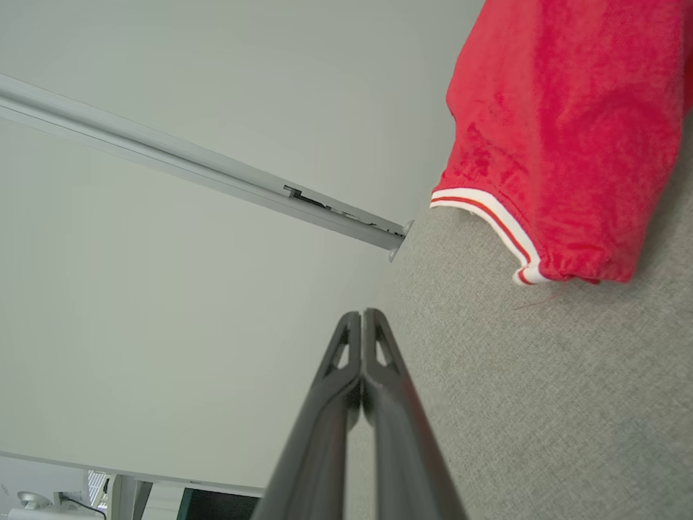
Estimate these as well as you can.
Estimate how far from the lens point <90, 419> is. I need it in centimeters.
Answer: Point <90, 419> sits about 91.8 cm away.
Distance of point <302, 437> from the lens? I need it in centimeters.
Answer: It's roughly 6.4 cm from the lens.
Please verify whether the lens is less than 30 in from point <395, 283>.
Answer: yep
